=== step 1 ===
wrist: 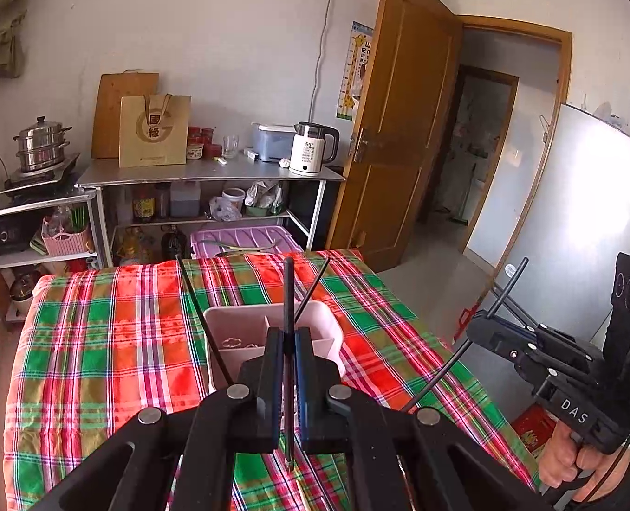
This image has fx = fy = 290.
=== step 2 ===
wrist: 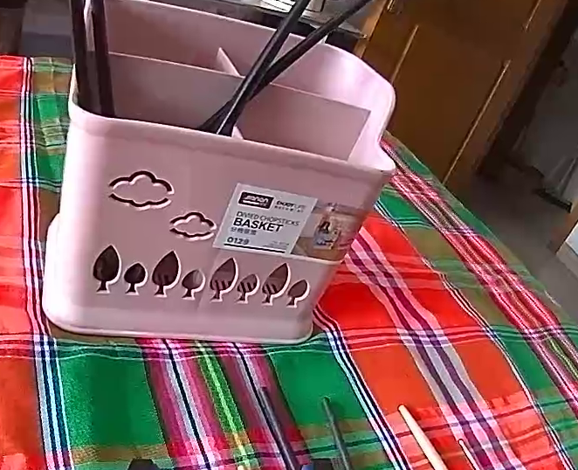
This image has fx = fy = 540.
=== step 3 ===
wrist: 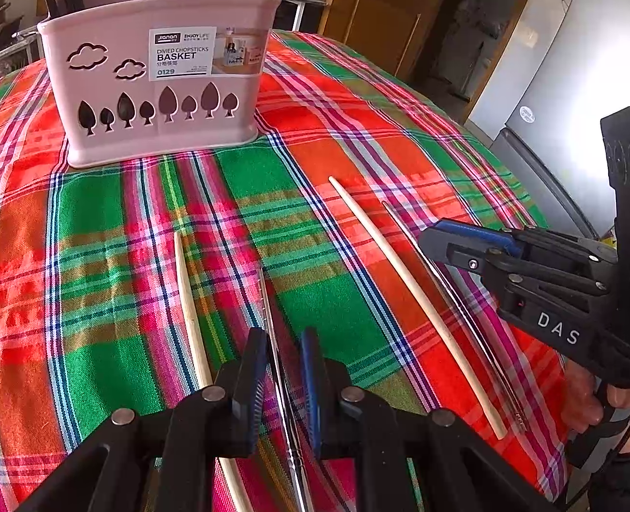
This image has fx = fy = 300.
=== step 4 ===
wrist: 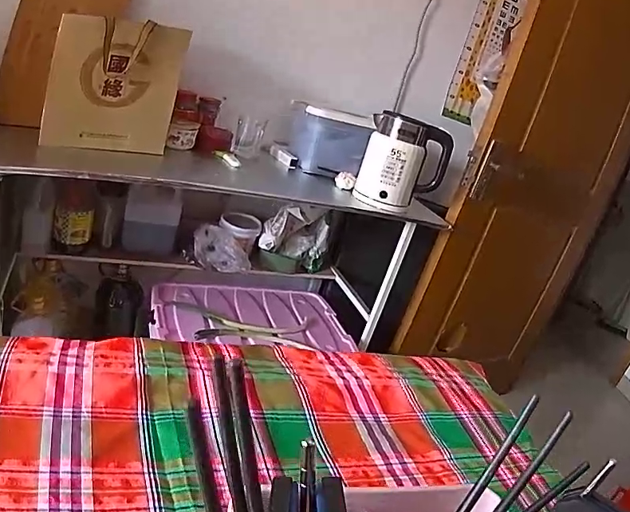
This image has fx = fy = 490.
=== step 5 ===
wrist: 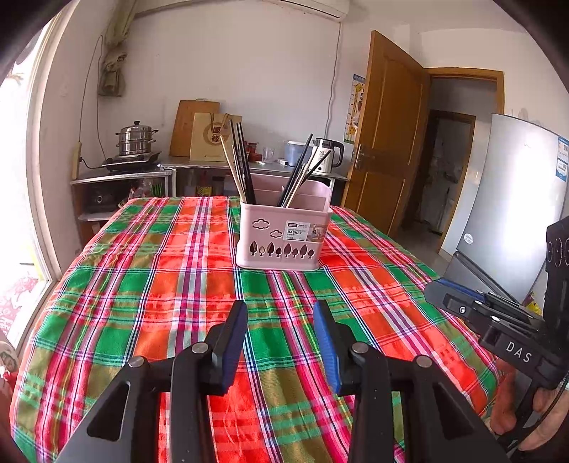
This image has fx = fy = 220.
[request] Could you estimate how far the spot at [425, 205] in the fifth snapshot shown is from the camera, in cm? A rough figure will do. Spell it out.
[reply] Three hundred eight centimetres.
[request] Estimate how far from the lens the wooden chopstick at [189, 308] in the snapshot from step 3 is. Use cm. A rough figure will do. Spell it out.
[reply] Twelve centimetres.
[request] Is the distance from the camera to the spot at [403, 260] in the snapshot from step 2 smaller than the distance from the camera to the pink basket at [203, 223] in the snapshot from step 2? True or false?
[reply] False.
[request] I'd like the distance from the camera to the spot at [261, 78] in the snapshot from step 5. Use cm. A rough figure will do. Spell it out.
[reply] One hundred twenty-eight centimetres.
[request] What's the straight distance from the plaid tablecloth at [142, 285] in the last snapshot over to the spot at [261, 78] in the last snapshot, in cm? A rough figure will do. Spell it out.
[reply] One hundred sixty-eight centimetres.
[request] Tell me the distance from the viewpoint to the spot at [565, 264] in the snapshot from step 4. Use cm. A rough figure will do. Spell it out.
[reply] One hundred seventy-three centimetres.
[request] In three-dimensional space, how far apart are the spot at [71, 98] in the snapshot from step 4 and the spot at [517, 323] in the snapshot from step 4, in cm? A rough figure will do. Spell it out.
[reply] One hundred sixty-four centimetres.
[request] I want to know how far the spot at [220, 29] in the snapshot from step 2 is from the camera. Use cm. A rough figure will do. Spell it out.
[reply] Twenty-seven centimetres.
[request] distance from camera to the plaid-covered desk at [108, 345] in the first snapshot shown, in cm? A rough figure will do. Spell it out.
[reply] Thirty-four centimetres.
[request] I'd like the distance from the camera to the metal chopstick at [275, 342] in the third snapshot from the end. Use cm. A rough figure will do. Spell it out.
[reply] Thirteen centimetres.
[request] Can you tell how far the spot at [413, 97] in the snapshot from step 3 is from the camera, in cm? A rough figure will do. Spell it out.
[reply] Thirty-five centimetres.
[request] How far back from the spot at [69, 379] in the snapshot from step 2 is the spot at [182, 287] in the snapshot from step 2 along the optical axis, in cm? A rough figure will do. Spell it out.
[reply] Four centimetres.
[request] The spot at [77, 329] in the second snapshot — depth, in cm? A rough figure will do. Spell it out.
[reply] Twenty-four centimetres.
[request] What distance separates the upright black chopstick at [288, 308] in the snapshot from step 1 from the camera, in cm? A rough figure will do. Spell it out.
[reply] Thirteen centimetres.
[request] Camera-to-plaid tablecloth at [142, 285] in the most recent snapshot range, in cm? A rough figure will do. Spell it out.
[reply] Twenty-seven centimetres.
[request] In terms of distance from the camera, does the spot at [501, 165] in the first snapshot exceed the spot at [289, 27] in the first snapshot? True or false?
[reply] True.
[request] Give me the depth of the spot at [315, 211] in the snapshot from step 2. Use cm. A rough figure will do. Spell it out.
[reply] Twenty-four centimetres.
